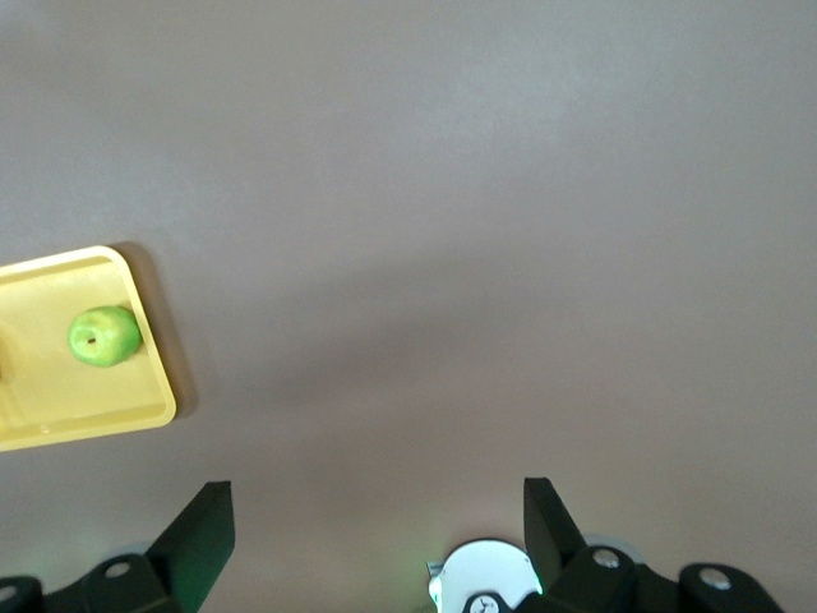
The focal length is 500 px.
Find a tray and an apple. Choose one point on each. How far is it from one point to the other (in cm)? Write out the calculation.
Tray: at (58, 399), depth ≈ 73.9 cm
Apple: at (104, 335), depth ≈ 63.1 cm
Gap across the image ≈ 17.2 cm
Depth gap = 73.9 − 63.1 = 10.8 cm
Straight-line distance = √(gap across the image² + depth gap²) = √(17.2² + 10.8²) = 20.3 cm
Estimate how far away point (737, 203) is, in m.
0.58
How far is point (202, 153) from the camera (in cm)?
62.2
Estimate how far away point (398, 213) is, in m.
0.62
